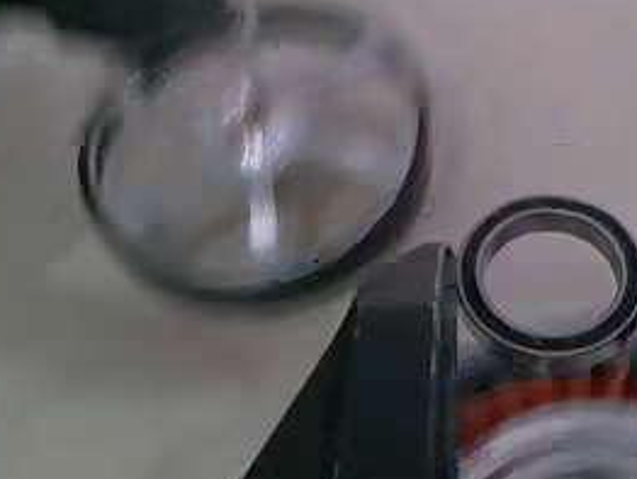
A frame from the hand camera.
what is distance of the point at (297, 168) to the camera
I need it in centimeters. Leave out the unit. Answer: 22.9
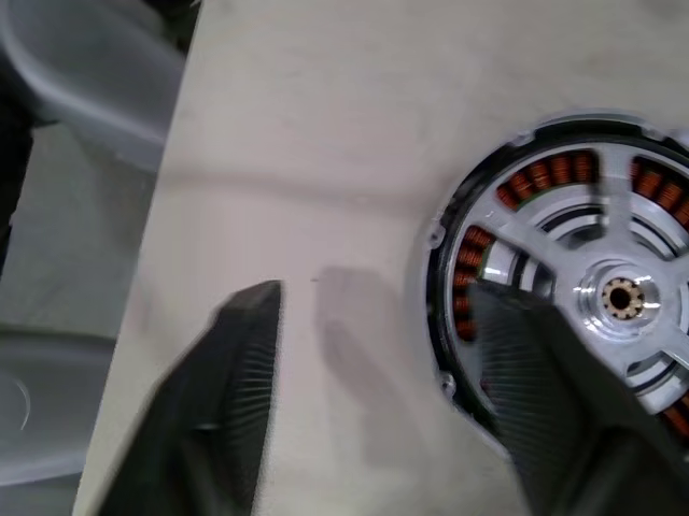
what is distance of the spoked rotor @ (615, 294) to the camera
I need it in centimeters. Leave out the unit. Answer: 11.1
